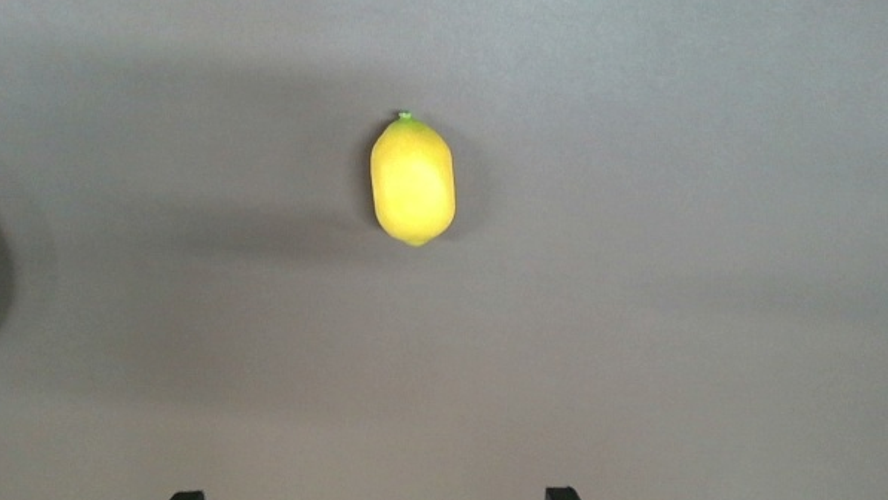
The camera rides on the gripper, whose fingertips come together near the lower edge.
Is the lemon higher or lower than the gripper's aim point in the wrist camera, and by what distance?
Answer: 4.1 inches up.
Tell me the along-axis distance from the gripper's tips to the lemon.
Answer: Approx. 8.9 inches.
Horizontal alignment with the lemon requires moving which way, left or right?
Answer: Right.
